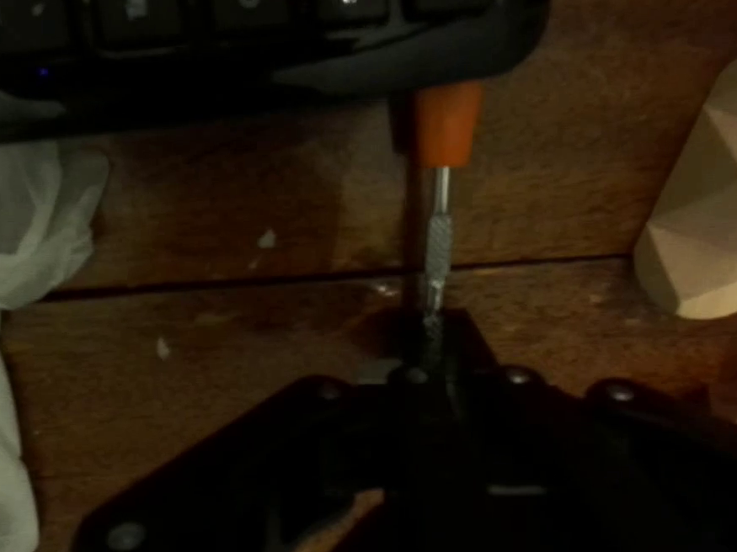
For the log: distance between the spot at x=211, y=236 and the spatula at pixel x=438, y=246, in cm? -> 5.8 centimetres.
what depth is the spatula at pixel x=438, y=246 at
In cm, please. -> 16.0 centimetres.
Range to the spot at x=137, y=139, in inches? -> 5.6 inches.
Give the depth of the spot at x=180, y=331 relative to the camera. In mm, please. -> 160 millimetres.
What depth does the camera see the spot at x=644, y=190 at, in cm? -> 18.3 centimetres.
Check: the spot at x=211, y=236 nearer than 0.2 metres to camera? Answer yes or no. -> Yes.
